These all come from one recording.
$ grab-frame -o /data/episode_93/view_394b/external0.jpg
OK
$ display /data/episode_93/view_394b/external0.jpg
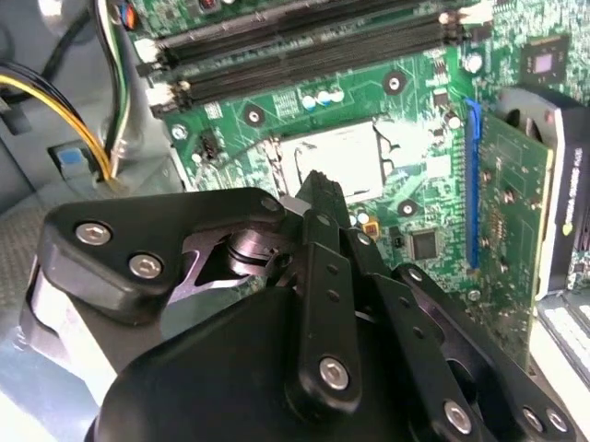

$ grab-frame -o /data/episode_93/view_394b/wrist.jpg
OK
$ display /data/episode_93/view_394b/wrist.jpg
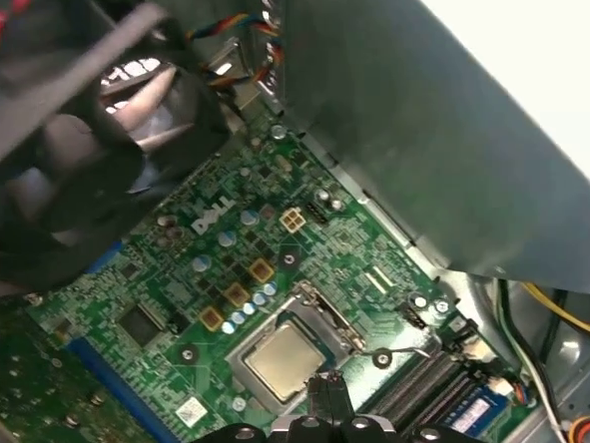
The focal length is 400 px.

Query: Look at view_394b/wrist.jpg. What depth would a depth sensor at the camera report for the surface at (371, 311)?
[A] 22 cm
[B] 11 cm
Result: [A]
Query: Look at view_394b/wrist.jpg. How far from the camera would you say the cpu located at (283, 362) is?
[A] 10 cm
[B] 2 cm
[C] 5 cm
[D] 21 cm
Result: [D]
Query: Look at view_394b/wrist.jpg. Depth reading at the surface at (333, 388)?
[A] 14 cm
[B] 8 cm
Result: [A]
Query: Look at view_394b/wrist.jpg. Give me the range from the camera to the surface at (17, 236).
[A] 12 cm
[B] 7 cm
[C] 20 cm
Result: [A]
